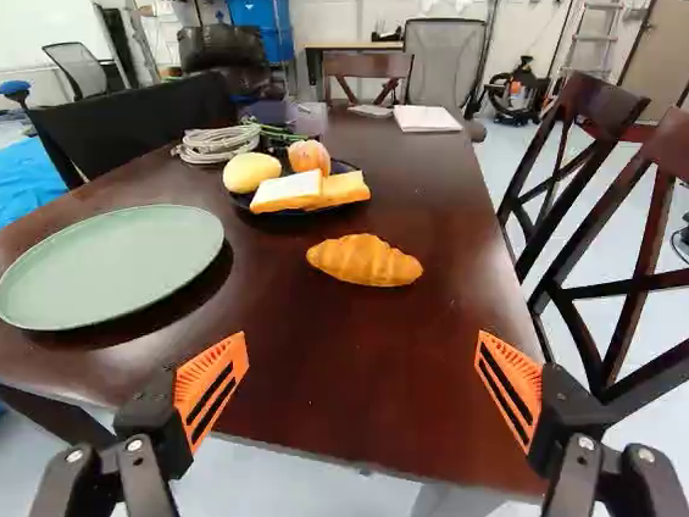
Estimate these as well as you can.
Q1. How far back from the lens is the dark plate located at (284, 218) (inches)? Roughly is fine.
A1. 19 in

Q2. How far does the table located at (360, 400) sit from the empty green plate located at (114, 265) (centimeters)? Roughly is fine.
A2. 35 cm

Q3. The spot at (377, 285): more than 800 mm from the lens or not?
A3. no

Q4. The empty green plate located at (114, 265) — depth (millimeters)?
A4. 371 mm

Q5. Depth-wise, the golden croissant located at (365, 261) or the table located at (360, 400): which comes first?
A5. the table

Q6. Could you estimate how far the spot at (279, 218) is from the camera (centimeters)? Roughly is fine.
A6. 47 cm

